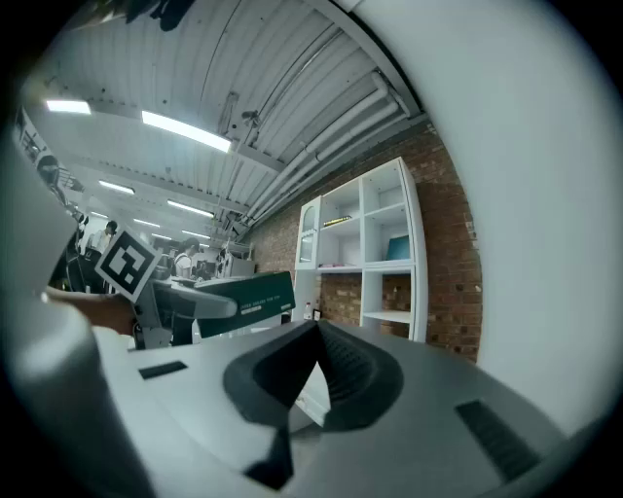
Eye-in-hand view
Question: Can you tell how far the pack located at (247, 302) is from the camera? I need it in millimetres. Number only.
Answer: 200

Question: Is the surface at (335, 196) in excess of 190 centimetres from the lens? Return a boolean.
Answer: False

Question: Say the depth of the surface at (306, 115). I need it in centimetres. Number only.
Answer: 135.0

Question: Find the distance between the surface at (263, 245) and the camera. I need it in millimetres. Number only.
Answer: 3123

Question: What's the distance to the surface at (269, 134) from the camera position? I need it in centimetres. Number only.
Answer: 163.4

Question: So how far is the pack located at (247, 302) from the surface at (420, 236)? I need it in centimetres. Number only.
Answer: 82.4

